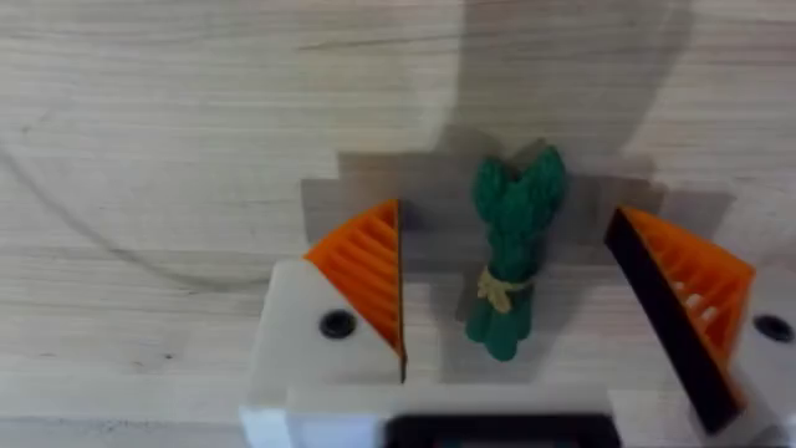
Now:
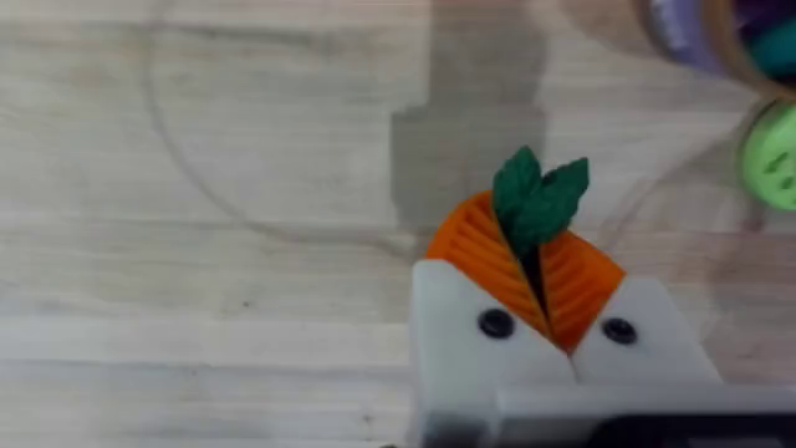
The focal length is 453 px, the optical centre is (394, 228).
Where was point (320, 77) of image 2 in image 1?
out of view
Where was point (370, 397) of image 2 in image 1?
out of view
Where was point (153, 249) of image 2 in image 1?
out of view
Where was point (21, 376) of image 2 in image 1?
out of view
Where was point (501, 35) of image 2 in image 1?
out of view
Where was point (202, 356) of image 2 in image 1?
[109, 405]
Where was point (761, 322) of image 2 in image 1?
out of view
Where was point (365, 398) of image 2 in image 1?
out of view
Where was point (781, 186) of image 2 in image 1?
out of view
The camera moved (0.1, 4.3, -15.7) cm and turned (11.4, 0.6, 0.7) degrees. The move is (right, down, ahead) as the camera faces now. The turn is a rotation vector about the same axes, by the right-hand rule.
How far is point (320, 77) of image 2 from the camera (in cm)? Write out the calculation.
In image 1: out of view, so can't triangulate
Estimated depth ≈ 32.0 cm
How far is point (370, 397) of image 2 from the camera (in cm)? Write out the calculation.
In image 1: out of view, so can't triangulate
Estimated depth ≈ 40.2 cm
